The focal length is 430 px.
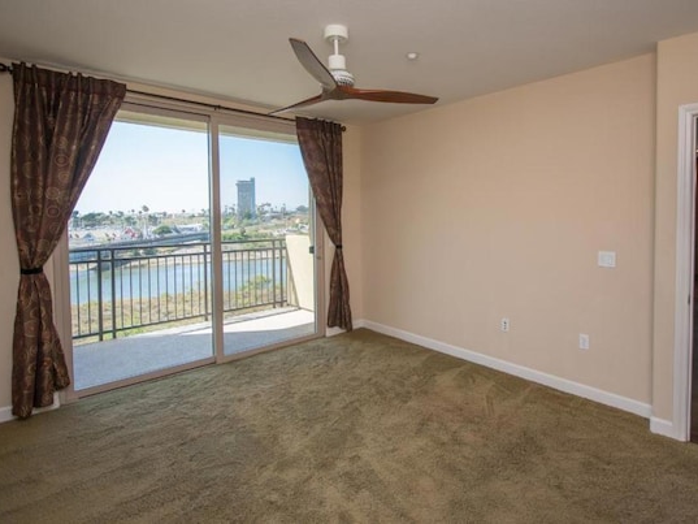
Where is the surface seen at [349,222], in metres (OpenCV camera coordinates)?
(0.01, -0.49, 5.35)

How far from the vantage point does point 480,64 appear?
10.1ft

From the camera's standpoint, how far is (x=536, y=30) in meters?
2.51

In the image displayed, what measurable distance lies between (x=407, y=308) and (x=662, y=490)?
301 centimetres

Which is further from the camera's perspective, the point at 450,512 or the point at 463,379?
the point at 463,379

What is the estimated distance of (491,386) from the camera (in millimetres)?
3569

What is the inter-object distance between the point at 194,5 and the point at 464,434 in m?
3.00

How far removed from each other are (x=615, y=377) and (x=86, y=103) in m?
4.53

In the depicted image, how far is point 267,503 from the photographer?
222cm

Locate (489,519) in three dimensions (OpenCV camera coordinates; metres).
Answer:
(0.68, 1.24, 2.03)

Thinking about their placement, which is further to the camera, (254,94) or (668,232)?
(254,94)

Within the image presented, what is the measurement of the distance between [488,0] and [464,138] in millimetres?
1964

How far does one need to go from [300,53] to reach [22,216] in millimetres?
2534

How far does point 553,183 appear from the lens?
344 centimetres

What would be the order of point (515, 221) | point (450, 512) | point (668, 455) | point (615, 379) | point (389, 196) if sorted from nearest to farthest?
point (450, 512), point (668, 455), point (615, 379), point (515, 221), point (389, 196)

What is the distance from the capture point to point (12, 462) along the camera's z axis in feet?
8.81

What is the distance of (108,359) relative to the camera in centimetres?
444

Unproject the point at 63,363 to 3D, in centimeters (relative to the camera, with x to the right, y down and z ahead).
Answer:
(-217, 77, 338)

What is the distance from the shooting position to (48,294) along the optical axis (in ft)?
10.9

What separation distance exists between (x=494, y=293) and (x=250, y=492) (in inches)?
106

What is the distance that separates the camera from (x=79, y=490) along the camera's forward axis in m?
2.39

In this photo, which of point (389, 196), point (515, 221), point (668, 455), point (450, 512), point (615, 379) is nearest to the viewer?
point (450, 512)

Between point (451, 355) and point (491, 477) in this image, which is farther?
point (451, 355)
